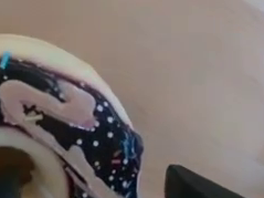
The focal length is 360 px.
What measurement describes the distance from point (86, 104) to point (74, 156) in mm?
14

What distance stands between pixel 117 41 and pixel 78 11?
0.017 metres

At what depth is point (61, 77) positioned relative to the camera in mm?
87

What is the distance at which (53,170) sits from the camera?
94 millimetres

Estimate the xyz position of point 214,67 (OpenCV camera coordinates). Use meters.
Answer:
(0.029, -0.011, 0.139)

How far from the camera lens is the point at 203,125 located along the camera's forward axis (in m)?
0.143

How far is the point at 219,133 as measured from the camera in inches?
5.72

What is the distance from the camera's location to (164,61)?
0.435 feet

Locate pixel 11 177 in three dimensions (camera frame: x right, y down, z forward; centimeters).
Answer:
(-3.1, 2.0, 8.8)

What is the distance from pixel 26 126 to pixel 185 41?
69 mm

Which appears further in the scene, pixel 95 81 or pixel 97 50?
pixel 97 50

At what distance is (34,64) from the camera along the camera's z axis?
0.085 metres

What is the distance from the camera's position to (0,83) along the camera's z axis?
0.272 feet

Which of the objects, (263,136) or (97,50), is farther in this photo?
(263,136)

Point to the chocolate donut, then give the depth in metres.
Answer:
[3,160], 0.091 metres

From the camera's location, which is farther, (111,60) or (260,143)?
(260,143)

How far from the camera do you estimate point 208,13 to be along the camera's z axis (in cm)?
13.4
